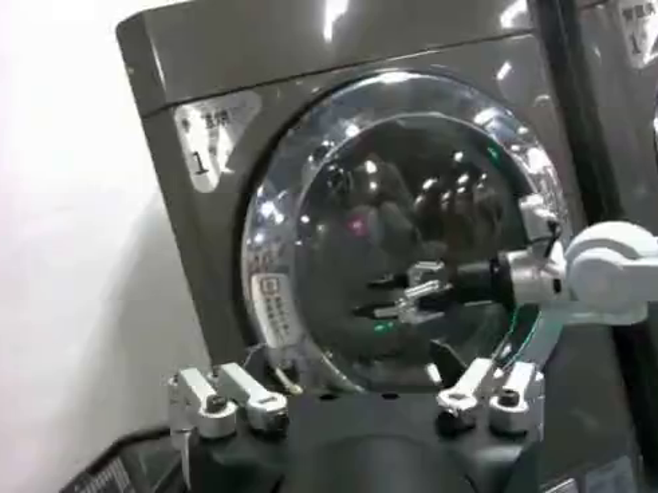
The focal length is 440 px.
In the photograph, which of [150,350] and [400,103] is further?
[150,350]

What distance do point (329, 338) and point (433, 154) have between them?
13.46 inches

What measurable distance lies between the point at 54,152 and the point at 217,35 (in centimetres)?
114.4

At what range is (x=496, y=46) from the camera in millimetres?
737

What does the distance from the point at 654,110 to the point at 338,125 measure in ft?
2.065

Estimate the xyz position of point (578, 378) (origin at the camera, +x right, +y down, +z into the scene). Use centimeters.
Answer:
(38.7, 20.5, 67.7)

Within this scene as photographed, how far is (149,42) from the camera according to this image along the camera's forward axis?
659 millimetres

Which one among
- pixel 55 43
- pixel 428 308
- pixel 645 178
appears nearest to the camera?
pixel 428 308

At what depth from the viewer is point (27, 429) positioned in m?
1.426

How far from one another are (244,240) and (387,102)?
12.15 inches

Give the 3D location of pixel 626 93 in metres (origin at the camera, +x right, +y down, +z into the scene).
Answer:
(0.556, -0.287, 0.820)

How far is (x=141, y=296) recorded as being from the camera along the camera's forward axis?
60.85 inches

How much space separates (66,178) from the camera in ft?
4.954

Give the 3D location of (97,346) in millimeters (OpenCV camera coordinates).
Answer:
(-789, 340, 1497)

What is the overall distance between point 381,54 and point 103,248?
4.058 feet

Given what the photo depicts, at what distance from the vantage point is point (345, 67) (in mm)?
682

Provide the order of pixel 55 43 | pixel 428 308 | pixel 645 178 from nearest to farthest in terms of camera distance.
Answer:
pixel 428 308
pixel 645 178
pixel 55 43

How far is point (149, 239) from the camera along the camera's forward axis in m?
1.569

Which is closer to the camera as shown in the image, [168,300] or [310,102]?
[310,102]

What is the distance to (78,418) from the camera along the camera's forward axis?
1465mm

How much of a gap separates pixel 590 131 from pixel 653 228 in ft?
0.726

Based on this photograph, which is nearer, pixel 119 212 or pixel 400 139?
pixel 400 139

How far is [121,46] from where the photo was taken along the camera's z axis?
0.692 m
